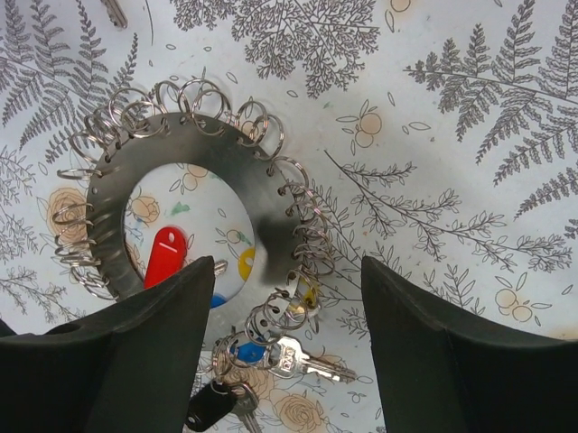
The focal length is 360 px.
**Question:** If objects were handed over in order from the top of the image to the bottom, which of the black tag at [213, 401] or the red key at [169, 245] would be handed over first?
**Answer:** The red key

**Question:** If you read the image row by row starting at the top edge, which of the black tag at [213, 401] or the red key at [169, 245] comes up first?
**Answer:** The red key

